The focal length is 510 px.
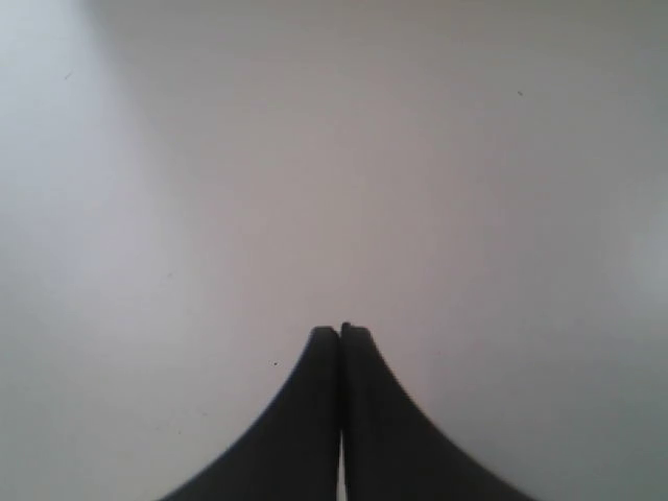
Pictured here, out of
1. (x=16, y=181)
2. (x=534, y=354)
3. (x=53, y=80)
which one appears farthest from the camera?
(x=53, y=80)

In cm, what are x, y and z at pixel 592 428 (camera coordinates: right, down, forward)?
(10.9, 8.4, 21.7)

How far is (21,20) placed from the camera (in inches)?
21.12

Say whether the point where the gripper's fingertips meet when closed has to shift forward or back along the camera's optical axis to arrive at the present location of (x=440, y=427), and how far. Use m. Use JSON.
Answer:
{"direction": "forward", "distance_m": 0.100}

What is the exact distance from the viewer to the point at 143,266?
293 mm

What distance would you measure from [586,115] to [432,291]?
0.640 feet

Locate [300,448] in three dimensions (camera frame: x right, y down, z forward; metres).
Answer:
(-0.004, 0.030, 0.070)

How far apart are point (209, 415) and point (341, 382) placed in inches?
6.31

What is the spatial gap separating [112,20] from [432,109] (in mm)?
350

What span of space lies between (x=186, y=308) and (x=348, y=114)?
0.639 feet

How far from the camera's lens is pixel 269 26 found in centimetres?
49.8

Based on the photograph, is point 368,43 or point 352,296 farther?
point 368,43

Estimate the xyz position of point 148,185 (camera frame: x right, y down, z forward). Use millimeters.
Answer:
(-122, -28, 342)

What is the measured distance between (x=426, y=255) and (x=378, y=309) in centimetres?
4.6

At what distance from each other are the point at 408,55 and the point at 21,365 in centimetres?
35.9

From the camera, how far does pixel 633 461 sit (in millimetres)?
206

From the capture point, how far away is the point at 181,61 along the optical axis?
46.0cm

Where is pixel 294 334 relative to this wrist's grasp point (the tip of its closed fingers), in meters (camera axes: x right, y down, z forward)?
(-0.020, 0.021, 0.136)

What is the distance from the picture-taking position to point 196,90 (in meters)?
0.424

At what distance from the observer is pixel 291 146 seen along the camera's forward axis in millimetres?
364

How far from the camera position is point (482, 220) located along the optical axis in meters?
0.303

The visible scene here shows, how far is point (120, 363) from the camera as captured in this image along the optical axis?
25.2cm

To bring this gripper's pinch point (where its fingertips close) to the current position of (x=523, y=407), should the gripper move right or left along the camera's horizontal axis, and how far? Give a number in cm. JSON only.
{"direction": "right", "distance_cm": 8.1}

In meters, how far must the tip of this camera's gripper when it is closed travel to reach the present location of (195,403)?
0.140

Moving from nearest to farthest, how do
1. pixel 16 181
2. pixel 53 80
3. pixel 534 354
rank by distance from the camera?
pixel 534 354 → pixel 16 181 → pixel 53 80

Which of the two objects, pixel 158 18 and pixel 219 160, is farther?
pixel 158 18

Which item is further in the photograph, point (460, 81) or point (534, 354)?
point (460, 81)
